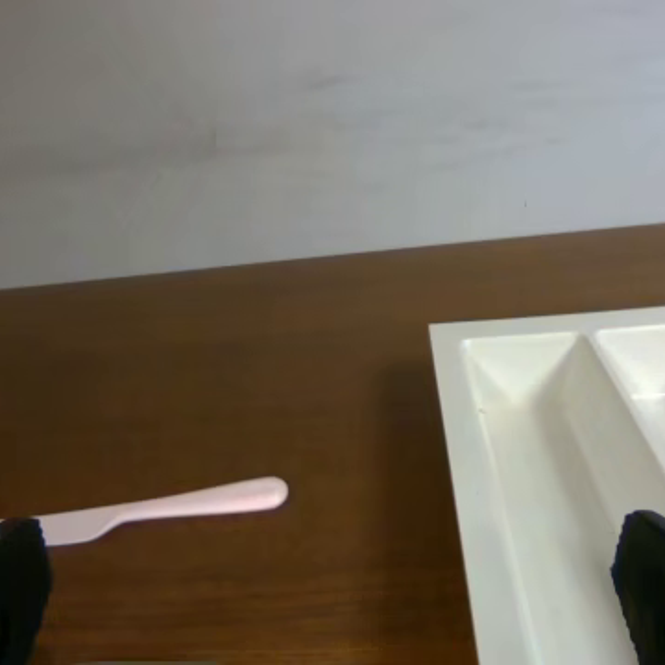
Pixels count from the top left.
Question: Tell me whether the jaws would still fall short of the handle seen at [250, 495] once pushed 17 in along their axis. True or false?
Answer: false

Question: The handle seen at [250, 495]: left or right of the hand? Answer in a sentence.
Answer: I'm going with left.

